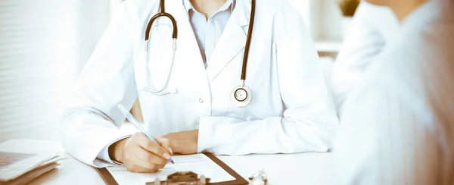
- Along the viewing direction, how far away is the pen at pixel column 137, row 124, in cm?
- 121.4 cm.
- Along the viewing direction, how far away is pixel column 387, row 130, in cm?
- 78.5 cm.
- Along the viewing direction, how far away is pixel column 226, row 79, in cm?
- 142.3 cm.
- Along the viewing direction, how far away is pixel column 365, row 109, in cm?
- 79.8 cm.
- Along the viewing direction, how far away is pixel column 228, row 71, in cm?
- 142.7 cm.
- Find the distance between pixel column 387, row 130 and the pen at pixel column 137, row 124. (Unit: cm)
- 54.0 cm.
